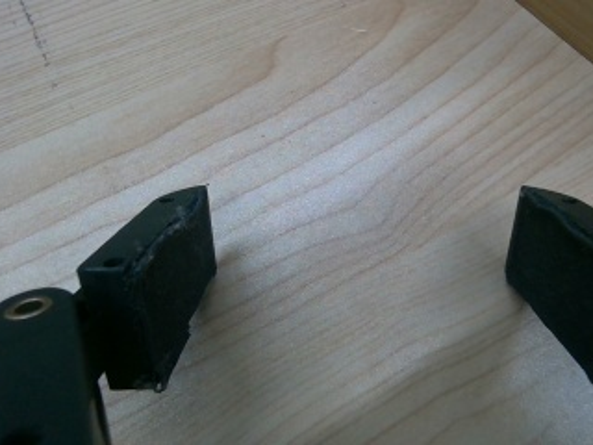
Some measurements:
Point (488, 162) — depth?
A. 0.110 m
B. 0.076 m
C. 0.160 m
A. 0.110 m
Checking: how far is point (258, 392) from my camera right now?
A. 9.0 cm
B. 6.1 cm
A. 9.0 cm
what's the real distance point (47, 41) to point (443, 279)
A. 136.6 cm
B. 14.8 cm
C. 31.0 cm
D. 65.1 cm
B. 14.8 cm
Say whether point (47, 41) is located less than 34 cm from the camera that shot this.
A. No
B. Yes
B. Yes
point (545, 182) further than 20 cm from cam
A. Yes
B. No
B. No
